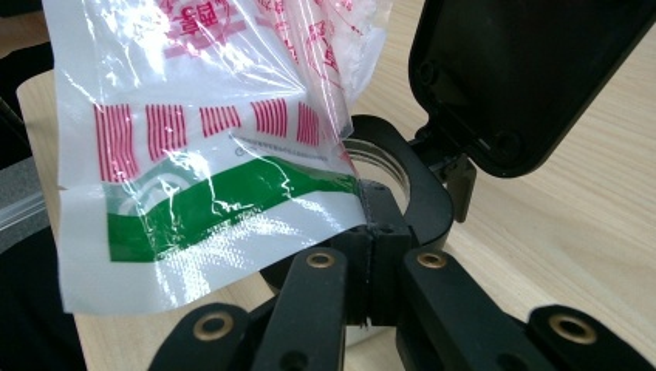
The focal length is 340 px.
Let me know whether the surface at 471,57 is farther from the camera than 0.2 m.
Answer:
No
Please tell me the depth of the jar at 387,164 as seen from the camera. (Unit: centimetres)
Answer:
14.4 cm
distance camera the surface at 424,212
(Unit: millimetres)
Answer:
110 mm
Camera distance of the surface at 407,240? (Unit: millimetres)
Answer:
80 mm
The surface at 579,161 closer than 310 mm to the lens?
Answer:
Yes
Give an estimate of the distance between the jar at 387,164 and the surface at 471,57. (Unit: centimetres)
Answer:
5.1 cm
